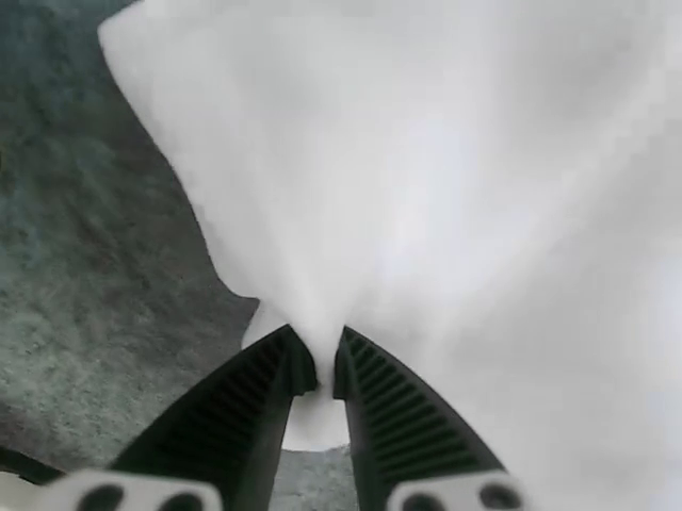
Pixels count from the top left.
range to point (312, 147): 4.2 inches
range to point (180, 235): 5.1 inches
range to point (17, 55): 4.1 inches
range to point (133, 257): 5.3 inches
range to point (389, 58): 3.8 inches
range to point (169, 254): 5.3 inches
